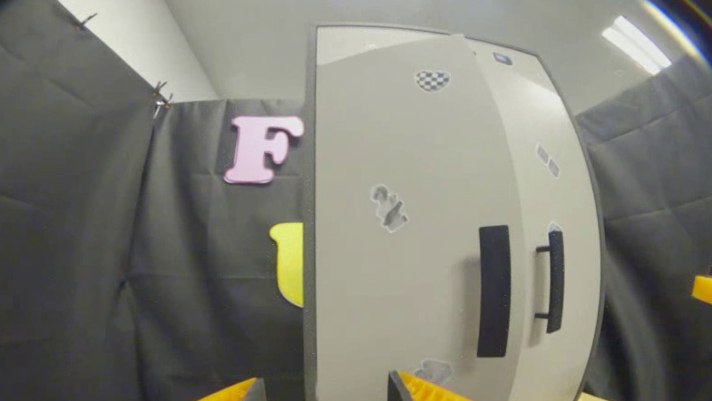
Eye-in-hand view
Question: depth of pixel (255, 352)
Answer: Roughly 85.7 cm.

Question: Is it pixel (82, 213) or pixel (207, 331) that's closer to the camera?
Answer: Pixel (82, 213).

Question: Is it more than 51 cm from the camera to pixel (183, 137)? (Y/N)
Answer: Y.

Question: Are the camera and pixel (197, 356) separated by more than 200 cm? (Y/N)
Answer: N.

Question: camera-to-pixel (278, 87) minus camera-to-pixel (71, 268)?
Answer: Roughly 235.1 cm.

